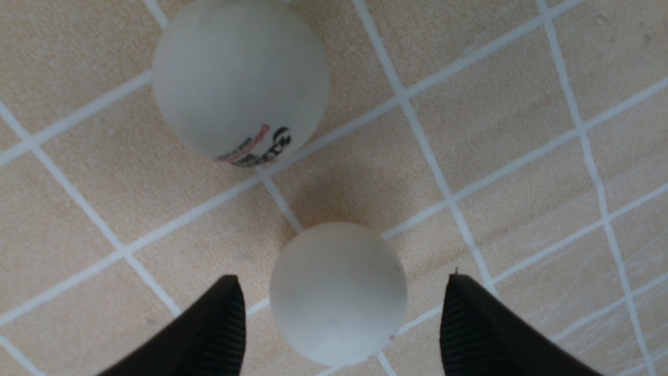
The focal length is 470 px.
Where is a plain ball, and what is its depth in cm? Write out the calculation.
Position in the image: (338, 292)
Edge pixels: (269, 294), (407, 294)
Size in the image = 407 - 269 = 138 px
Real size ≈ 3.8 cm
Depth = focal length × real size / size in the image = 470 × 3.8 / 138 = 12.9 cm
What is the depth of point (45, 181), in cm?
13.1
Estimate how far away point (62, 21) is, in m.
0.118
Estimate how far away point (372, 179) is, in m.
0.149
